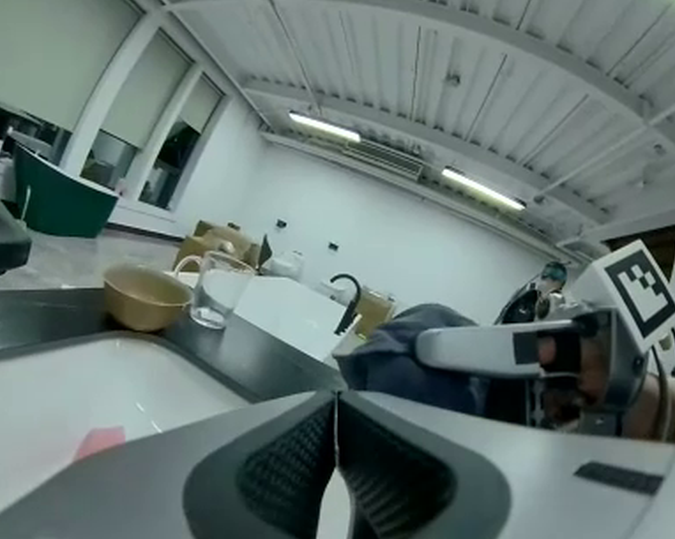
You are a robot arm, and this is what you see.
Identify whichever of pixel (329, 320) and pixel (394, 200) lies farther from the camera. pixel (394, 200)
What distance separates pixel (322, 303) from the camera, in feet? Number only. 6.6
From this vantage point, how far off is pixel (370, 232), in feet? Number only. 15.5
Could you check if pixel (400, 193) is closer to the camera than 40 feet? yep
please estimate depth for pixel (386, 133)
In feet, please. Number only. 12.2
If you stretched a string from pixel (370, 232) straight to pixel (386, 133), how long would it be, in feet? Number only. 5.6
